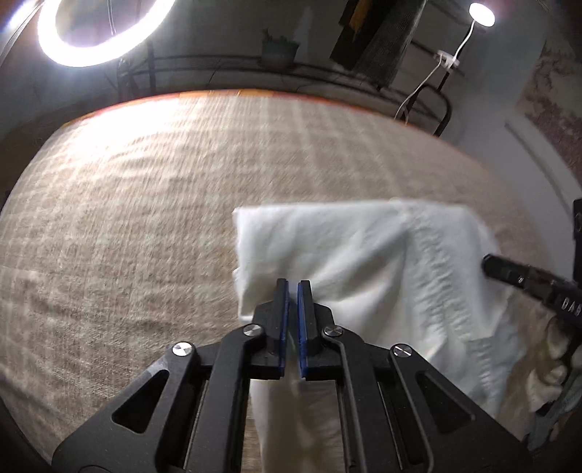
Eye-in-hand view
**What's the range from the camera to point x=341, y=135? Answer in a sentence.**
The depth is 286 millimeters.

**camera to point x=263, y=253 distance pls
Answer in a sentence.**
It's about 141 millimeters away.

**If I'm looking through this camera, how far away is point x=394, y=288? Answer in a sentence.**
It's 146 millimeters away.

